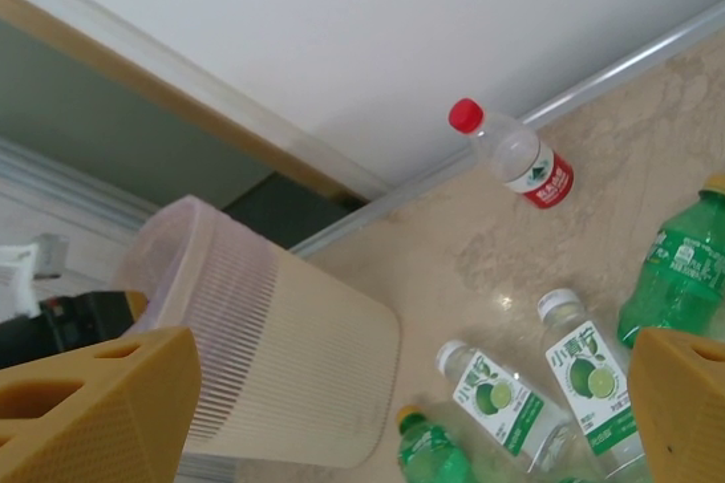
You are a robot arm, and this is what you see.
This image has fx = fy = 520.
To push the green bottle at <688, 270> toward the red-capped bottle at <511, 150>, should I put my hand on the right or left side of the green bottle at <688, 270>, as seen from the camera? right
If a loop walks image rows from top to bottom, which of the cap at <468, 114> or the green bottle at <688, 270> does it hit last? the green bottle
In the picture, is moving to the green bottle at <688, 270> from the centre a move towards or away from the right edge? towards
